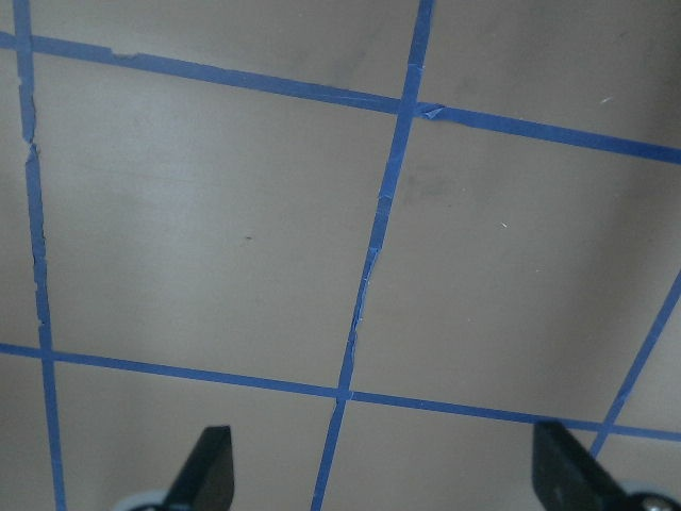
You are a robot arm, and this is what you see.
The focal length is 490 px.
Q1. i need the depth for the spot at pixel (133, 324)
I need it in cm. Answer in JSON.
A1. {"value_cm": 38.5}

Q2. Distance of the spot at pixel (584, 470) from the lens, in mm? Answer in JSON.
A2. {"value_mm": 116}

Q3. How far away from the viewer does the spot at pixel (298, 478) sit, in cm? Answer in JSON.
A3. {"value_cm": 45.4}

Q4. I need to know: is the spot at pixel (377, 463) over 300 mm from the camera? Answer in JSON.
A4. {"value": true}

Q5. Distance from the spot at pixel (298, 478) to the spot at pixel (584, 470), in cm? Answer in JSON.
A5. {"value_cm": 38.4}

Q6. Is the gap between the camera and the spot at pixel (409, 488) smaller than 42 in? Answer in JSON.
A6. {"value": true}

